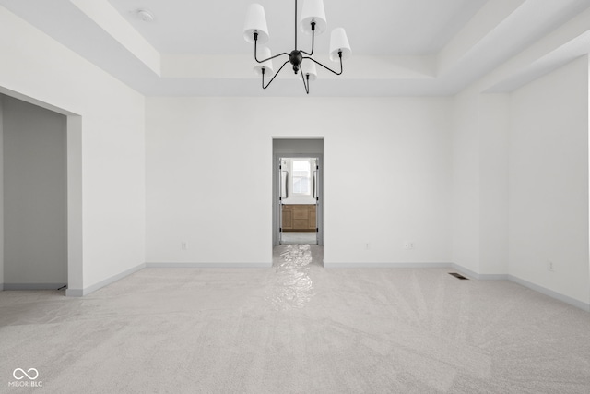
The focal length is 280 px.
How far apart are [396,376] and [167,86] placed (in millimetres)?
4285

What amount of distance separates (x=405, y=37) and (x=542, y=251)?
9.82 ft

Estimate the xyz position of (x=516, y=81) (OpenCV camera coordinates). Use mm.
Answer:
(2697, -1402, 3355)

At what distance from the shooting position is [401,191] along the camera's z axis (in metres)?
4.39

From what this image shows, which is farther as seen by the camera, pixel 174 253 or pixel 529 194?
pixel 174 253

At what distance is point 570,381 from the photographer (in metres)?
1.68

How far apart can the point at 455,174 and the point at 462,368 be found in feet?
10.6

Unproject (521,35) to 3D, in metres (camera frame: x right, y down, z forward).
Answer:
(2.20, -1.57, 2.68)

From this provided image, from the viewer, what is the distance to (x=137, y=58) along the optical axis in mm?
3174

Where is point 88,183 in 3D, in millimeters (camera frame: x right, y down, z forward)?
(-2402, -160, 3201)

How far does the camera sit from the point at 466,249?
406cm

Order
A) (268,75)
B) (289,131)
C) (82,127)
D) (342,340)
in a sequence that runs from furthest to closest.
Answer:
(289,131), (82,127), (268,75), (342,340)

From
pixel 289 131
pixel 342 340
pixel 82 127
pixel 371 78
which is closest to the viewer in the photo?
pixel 342 340

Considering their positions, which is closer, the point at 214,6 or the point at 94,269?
the point at 214,6

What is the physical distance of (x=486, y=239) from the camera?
3.78m

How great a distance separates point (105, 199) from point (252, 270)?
2.17m

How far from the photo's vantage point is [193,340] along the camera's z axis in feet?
7.05

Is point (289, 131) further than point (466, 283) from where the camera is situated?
Yes

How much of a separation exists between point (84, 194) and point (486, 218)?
5.07m

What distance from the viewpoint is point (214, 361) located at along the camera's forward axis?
1.88m

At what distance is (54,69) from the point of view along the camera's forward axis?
2.74 m

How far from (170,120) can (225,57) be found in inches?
55.7

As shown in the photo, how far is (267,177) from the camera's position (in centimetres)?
437
